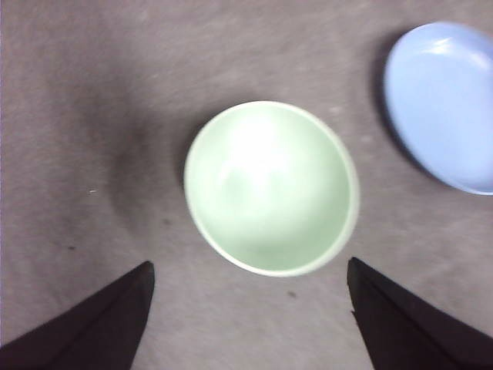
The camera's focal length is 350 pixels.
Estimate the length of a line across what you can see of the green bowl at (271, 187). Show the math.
Real size ~ 13.8 cm
Edges: (271, 101), (271, 276)
Size in the image = 276 - 101 = 175 px
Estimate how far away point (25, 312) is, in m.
0.256
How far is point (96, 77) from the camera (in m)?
0.309
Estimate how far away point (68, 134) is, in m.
0.292
